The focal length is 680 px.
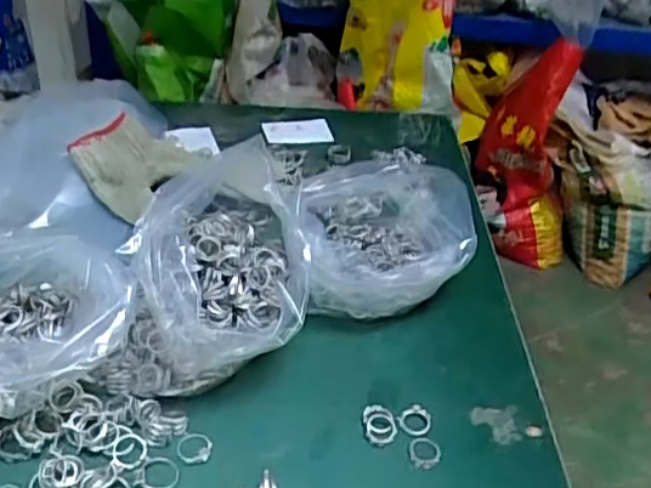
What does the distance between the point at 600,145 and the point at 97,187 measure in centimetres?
148.6

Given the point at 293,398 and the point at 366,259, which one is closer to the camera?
the point at 293,398

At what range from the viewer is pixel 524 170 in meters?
1.743

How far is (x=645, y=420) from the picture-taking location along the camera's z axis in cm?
140.6

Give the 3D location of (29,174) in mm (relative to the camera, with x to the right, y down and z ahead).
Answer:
(-258, -61, 584)

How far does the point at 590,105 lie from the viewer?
1957mm

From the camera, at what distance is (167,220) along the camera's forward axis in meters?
0.453

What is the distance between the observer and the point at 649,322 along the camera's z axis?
5.576 feet

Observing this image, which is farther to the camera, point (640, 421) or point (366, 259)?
point (640, 421)

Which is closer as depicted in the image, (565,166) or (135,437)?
(135,437)

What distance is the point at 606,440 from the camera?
1361mm

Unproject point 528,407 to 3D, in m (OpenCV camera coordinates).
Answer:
(0.141, 0.113, 0.472)

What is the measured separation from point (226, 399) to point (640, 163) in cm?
159.9

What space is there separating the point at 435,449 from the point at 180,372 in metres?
0.173

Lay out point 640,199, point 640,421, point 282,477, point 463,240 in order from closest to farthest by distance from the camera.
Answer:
point 282,477 → point 463,240 → point 640,421 → point 640,199

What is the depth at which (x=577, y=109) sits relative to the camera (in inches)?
73.48

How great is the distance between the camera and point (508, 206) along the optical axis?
183.2 centimetres

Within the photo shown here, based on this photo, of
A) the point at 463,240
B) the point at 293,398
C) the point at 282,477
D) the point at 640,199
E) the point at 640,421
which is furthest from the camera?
the point at 640,199

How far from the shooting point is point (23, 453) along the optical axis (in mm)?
410

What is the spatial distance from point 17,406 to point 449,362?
295 mm

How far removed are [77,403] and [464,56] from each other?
1571 mm

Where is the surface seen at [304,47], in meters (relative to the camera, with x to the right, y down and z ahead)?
(-0.055, -0.505, 1.742)

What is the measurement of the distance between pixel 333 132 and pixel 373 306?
32.2 centimetres
